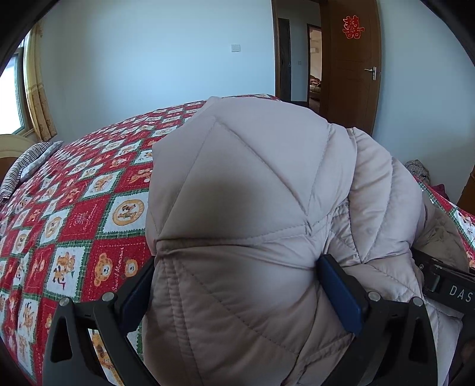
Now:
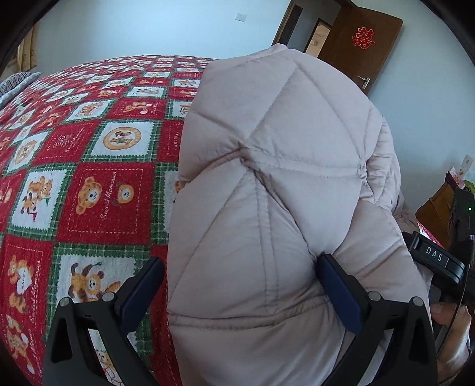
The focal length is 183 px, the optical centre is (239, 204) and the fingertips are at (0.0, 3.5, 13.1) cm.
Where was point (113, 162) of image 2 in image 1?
[120, 238]
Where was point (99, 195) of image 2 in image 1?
[110, 270]
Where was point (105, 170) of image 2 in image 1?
[114, 246]
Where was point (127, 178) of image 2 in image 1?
[132, 252]
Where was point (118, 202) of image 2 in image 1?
[125, 276]
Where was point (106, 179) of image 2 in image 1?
[116, 255]
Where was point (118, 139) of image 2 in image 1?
[124, 214]
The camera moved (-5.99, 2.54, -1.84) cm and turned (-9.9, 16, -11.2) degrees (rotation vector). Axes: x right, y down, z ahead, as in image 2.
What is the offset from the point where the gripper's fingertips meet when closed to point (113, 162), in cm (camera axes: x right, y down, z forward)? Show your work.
Same point in image 1: (120, 238)
Lens distortion: large, but it has little effect on this depth
Corrected for the turn = (120, 238) rotated by (9.9, -16, 11.2) degrees = (27, 175)
Parallax in x = 27 − 113 = -86 px
Pixels from centre = 27 − 239 = -212 px
Depth = (focal length × move right − pixels from centre × move ahead) ÷ parallax = (183 × (-5.99) − (-212) × (-1.84)) ÷ (-86) = (-1096.17 − 390.08) ÷ (-86) = -1486.25 ÷ (-86) = 17.3 cm
Right of the camera ≈ -14.8 cm
Down from the camera ≈ -4.9 cm
Offset = (right, down, depth) − fingertips = (-14.8, -4.9, 17.3) − (0.0, 3.5, 13.1) = (-14.8, -8.4, 4.2) cm
Between the fingers? no
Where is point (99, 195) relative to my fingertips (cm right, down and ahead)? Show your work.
Same point in image 1: (110, 270)
Lens distortion: too large to triangulate
Depth ≈ 13.8 cm
Right of the camera ≈ -13.6 cm
Down from the camera ≈ -0.9 cm
Offset = (right, down, depth) − fingertips = (-13.6, -0.9, 13.8) − (0.0, 3.5, 13.1) = (-13.6, -4.4, 0.7) cm
Between the fingers? no
